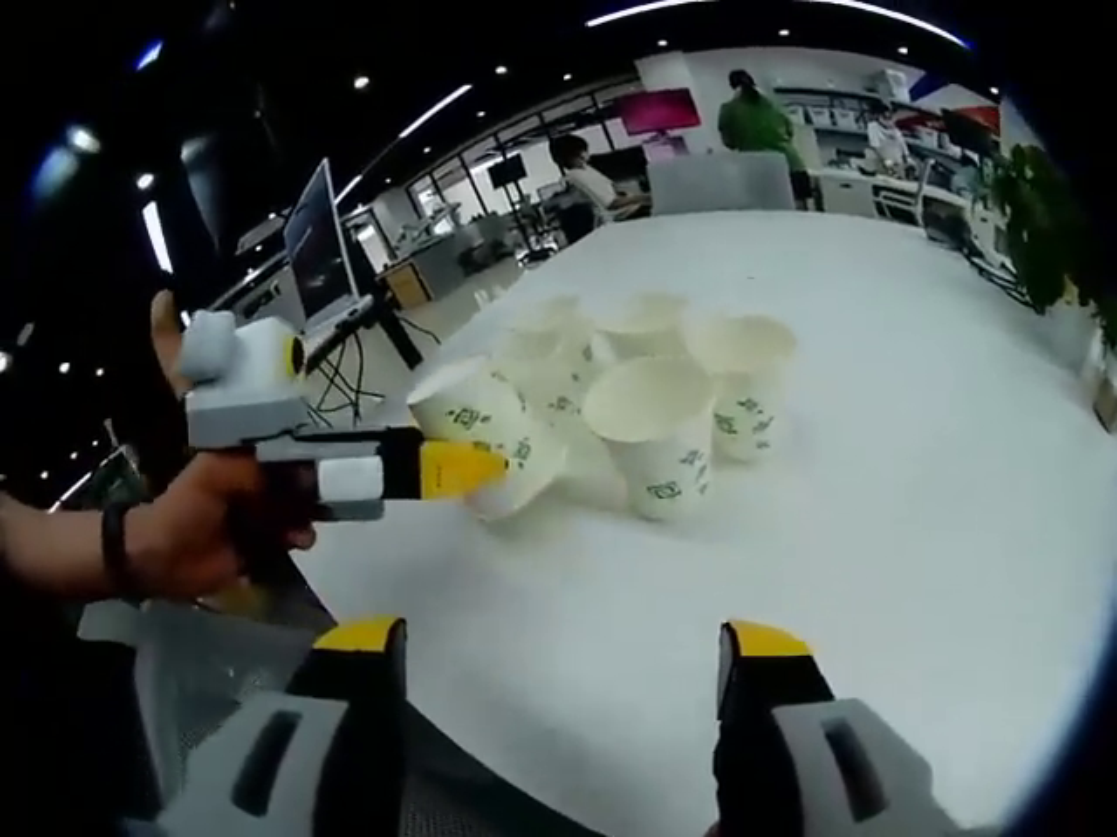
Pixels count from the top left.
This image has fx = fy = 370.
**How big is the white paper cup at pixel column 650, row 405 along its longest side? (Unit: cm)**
9.9cm

